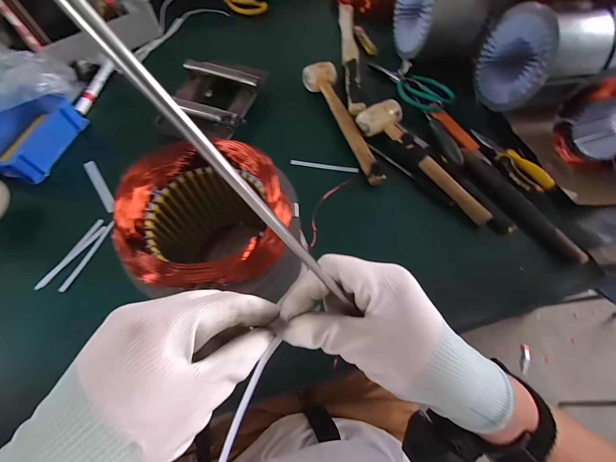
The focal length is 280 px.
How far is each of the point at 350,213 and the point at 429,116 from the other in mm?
233

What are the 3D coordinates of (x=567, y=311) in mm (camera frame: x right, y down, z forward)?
(1188, 369, 1259)

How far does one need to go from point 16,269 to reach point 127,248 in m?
0.364

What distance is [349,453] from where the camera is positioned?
1.101 feet

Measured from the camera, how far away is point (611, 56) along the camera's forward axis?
44.2 cm

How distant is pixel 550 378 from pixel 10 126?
1824 mm

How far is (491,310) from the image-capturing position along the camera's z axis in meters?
0.441

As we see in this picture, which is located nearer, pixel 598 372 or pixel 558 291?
pixel 558 291

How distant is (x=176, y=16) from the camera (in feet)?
2.018

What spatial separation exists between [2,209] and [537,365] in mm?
1719

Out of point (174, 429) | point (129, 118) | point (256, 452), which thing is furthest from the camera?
point (129, 118)

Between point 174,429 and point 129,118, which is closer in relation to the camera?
point 174,429

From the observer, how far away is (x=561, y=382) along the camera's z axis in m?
1.150

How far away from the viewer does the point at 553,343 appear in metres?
1.202

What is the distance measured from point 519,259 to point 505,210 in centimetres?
7.9

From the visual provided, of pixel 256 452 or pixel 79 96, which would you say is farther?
pixel 79 96

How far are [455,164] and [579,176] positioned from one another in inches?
8.63

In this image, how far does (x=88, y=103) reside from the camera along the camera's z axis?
19.76 inches

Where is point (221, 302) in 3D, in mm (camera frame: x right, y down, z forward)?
(-50, 41, 159)

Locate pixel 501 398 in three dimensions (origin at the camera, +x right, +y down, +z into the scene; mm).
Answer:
(125, 108, 178)

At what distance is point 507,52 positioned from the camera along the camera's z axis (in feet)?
1.594

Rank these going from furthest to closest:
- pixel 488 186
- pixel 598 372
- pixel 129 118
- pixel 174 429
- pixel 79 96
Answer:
pixel 598 372
pixel 129 118
pixel 79 96
pixel 488 186
pixel 174 429

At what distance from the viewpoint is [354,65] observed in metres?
0.528
